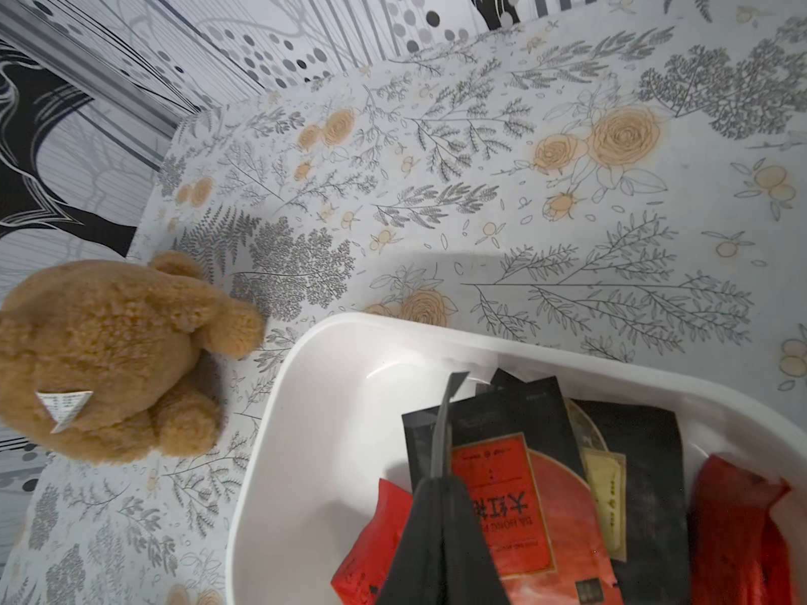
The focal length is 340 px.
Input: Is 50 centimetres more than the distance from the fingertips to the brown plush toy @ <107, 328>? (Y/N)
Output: Y
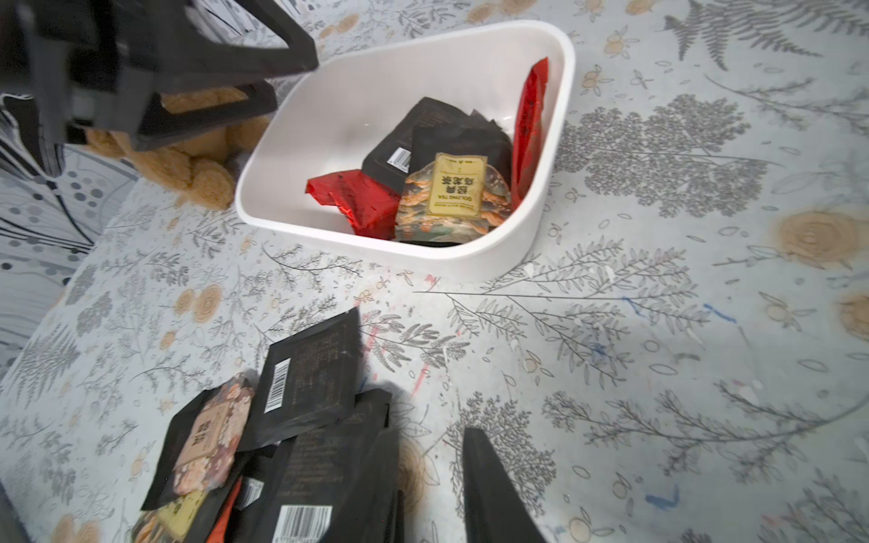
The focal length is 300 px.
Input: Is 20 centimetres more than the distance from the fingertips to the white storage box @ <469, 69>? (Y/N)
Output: N
